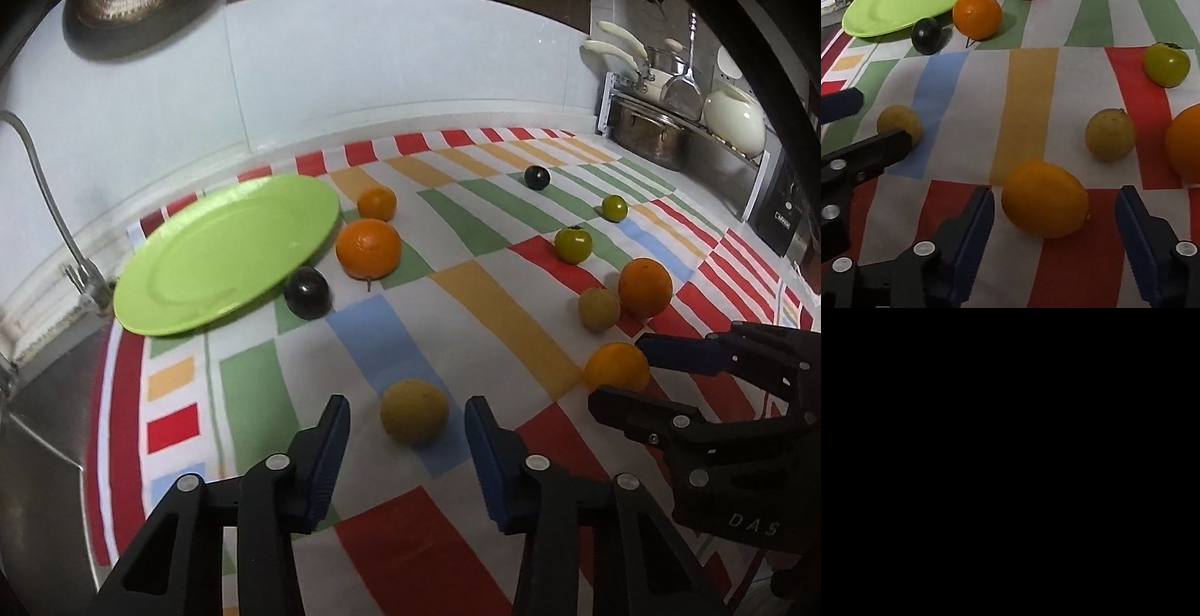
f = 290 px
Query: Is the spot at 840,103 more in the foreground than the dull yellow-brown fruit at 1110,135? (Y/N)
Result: N
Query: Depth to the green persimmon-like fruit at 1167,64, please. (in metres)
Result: Depth: 0.145 meters.
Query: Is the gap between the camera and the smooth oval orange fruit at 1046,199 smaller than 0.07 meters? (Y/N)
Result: N
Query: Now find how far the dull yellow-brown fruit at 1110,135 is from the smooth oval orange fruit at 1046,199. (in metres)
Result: My estimate is 0.043 meters.
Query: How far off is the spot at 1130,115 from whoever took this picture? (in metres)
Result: 0.155 meters from the camera.
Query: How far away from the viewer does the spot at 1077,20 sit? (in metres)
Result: 0.212 meters, roughly.
